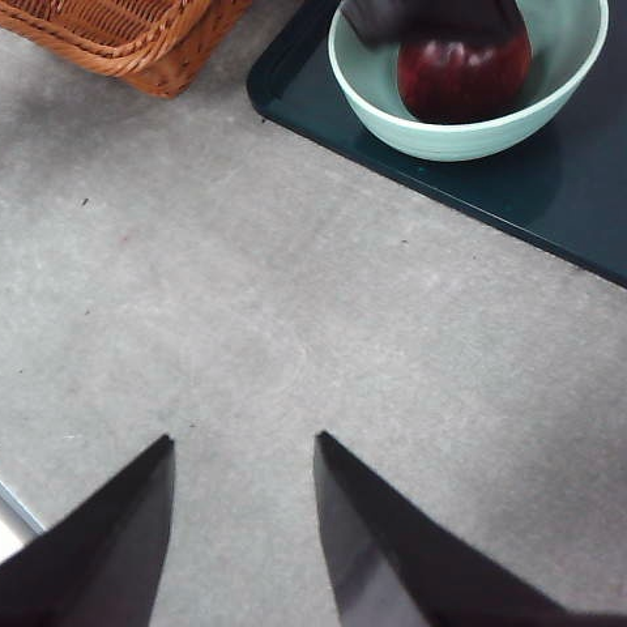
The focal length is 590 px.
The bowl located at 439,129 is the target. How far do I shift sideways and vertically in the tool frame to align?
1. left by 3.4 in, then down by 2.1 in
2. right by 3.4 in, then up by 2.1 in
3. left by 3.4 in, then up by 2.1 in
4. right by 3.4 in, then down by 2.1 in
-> 2. right by 3.4 in, then up by 2.1 in
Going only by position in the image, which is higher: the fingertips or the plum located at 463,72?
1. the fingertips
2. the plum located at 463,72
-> 2. the plum located at 463,72
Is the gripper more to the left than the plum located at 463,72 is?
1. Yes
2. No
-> 1. Yes
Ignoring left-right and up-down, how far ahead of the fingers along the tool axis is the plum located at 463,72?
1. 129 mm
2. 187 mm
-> 2. 187 mm
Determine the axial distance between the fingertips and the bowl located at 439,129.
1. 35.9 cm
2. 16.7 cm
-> 2. 16.7 cm
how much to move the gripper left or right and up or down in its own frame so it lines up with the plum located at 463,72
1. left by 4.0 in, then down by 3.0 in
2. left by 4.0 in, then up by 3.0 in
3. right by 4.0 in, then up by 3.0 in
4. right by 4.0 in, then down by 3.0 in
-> 3. right by 4.0 in, then up by 3.0 in
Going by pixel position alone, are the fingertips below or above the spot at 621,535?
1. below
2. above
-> 2. above
